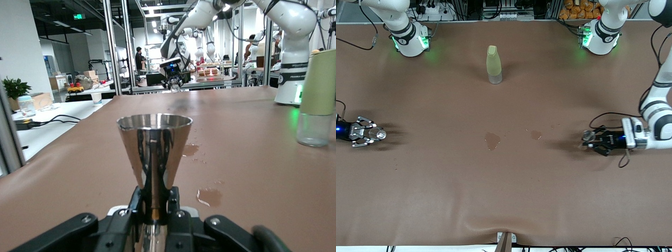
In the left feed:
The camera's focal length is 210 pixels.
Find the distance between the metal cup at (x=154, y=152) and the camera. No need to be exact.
Depth: 11 cm.
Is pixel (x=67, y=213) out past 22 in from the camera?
Nope
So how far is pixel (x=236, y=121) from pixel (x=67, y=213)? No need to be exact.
Straight line: 63 cm.
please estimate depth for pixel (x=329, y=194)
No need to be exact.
Somewhere near 35 cm.
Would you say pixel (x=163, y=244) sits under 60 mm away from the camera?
Nope
